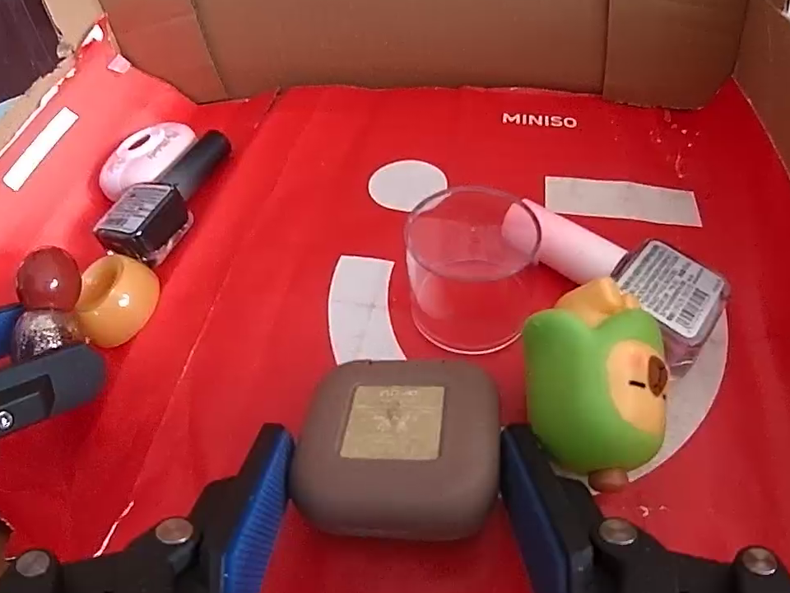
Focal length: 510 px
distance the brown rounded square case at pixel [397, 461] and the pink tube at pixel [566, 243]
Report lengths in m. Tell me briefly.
Close to 0.091 m.

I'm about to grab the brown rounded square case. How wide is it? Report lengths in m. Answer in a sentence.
It measures about 0.046 m.

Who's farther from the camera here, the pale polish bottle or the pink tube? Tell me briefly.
The pink tube, I'd say.

